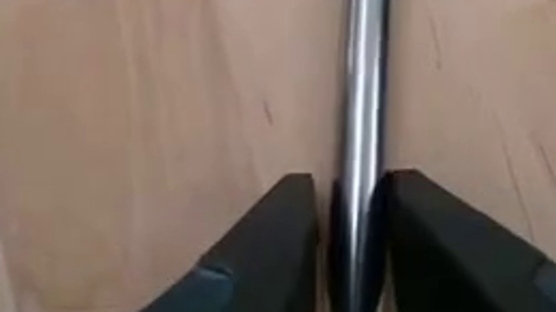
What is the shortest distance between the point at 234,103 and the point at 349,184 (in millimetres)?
24

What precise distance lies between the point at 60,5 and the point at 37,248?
0.040 meters

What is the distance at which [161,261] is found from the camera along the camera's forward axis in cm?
10.8

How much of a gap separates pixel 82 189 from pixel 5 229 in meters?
0.014

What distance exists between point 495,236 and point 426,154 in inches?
0.97

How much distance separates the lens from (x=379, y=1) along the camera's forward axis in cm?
10.5

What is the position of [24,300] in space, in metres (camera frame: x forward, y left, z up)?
(0.110, 0.039, -0.022)

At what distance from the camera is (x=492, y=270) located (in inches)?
2.92

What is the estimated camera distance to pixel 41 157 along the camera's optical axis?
11.3 cm

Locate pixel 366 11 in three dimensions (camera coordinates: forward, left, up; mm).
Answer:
(104, -14, 22)

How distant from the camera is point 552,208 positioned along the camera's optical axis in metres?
0.102

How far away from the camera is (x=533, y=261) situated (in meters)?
0.076

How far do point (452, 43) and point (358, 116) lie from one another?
20mm

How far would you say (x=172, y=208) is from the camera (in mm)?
109

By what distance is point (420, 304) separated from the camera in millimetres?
90

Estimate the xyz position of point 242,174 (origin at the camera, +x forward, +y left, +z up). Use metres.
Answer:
(0.109, 0.005, -0.003)

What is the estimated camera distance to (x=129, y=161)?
0.111 meters

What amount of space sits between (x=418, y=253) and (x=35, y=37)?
0.237ft
